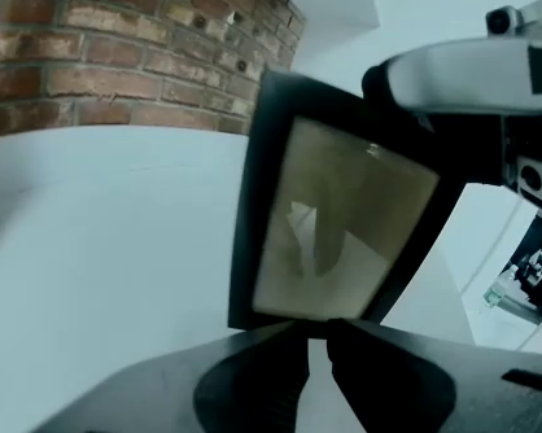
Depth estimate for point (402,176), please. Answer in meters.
0.077 meters
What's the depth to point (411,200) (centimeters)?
8.1 centimeters
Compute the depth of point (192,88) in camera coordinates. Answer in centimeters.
45.8 centimeters
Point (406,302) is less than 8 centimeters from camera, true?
Nope
